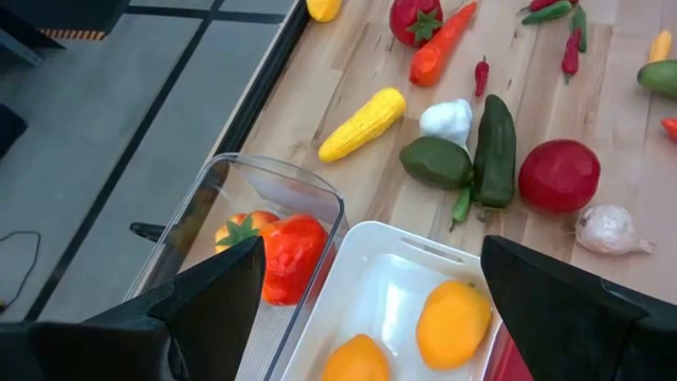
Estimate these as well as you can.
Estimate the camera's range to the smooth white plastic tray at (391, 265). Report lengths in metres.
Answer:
0.350 m
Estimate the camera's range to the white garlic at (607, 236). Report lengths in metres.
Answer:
0.286 m
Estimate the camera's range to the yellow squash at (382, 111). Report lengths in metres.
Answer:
0.392 m
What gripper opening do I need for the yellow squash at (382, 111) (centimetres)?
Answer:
3.4 cm
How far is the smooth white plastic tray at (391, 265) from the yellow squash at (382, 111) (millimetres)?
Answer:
172 mm
